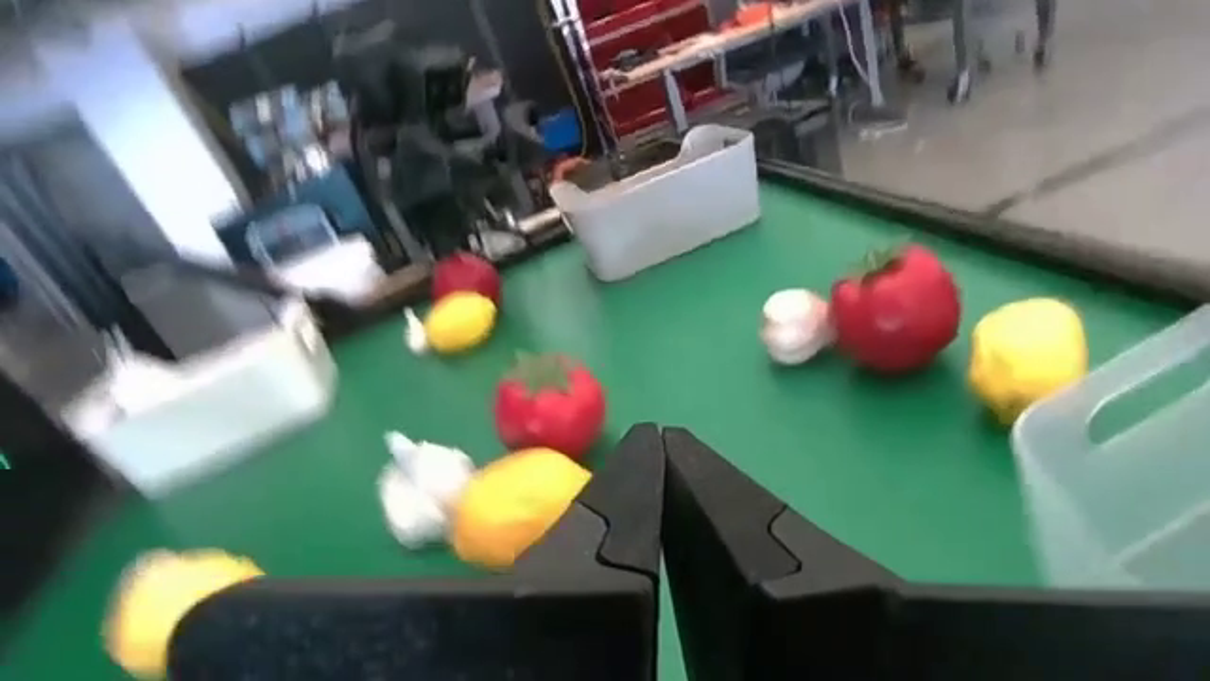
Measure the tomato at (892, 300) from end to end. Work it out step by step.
Real size ~ 6.4 cm
Edges: (881, 254), (910, 369)
Size in pixels = sqrt((910 - 881)**2 + (369 - 254)**2) = 119 px
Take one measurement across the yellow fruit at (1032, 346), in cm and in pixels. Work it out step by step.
Real size ~ 5.4 cm
Edges: (972, 386), (1078, 317)
Size in pixels = sqrt((1078 - 972)**2 + (386 - 317)**2) = 126 px
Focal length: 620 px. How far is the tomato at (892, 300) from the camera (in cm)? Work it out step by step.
Depth = focal length * real size / size in pixels = 620 * 6.4 / 119 = 33.3 cm
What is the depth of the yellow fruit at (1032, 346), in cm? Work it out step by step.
Depth = focal length * real size / size in pixels = 620 * 5.4 / 126 = 26.6 cm
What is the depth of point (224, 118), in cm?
382.8
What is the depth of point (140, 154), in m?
3.728
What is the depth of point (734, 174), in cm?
57.4
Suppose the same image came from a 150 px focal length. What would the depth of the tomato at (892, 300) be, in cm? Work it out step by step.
Depth = focal length * real size / size in pixels = 150 * 6.4 / 119 = 8.1 cm
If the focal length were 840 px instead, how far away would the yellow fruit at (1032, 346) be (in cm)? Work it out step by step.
Depth = focal length * real size / size in pixels = 840 * 5.4 / 126 = 36.0 cm
